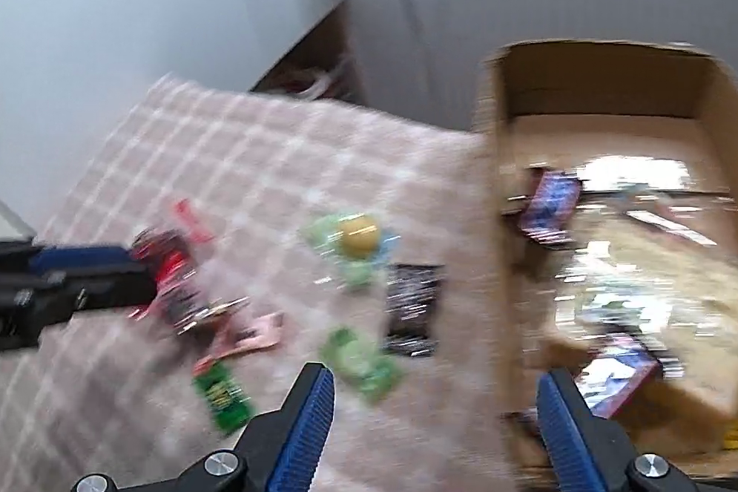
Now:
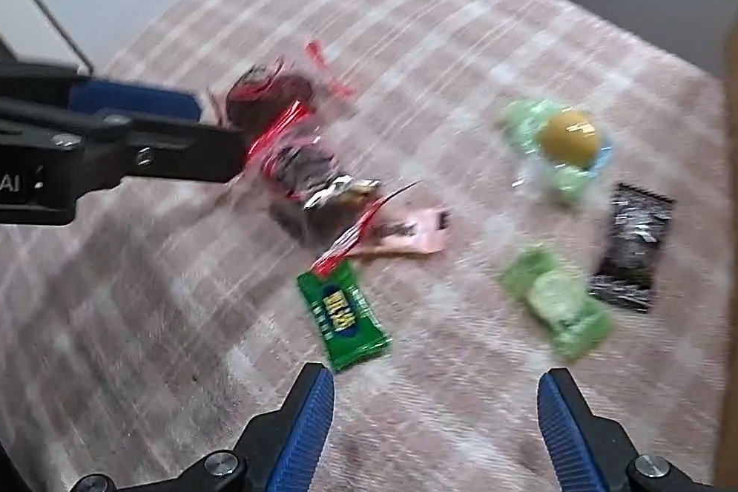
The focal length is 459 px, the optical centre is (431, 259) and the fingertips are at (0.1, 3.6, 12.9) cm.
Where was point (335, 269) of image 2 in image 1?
[211, 369]
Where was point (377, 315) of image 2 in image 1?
[245, 394]
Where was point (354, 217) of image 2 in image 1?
[218, 330]
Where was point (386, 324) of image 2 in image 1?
[252, 400]
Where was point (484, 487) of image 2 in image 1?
out of view
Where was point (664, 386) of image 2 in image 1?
[454, 407]
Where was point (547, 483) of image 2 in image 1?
[377, 491]
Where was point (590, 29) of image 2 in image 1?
[383, 135]
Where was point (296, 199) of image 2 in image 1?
[178, 326]
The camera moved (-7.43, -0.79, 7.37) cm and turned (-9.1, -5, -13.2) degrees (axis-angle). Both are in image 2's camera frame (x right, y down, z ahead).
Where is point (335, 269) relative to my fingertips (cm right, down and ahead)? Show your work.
In image 1: (211, 369)
Lens distortion: too large to triangulate
Estimated depth ~ 18.6 cm
Right of the camera = (x - centre x) * depth / focal length = (335 - 431) * 18.6 / 459 = -3.9 cm
Down from the camera = (y - centre y) * depth / focal length = (269 - 259) * 18.6 / 459 = 0.4 cm
Offset = (right, down, depth) - fingertips = (-3.9, 0.4, 18.6) - (0.1, 3.6, 12.9) = (-4.0, -3.2, 5.7) cm
If I closed now, would that point be between the fingertips? no
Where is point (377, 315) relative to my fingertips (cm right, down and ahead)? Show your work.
In image 1: (245, 394)
Lens distortion: too large to triangulate
Estimated depth ~ 18.3 cm
Right of the camera = (x - centre x) * depth / focal length = (377 - 431) * 18.3 / 459 = -2.2 cm
Down from the camera = (y - centre y) * depth / focal length = (315 - 259) * 18.3 / 459 = 2.2 cm
Offset = (right, down, depth) - fingertips = (-2.2, 2.2, 18.3) - (0.1, 3.6, 12.9) = (-2.3, -1.4, 5.4) cm
If I closed now, would that point be between the fingertips? no
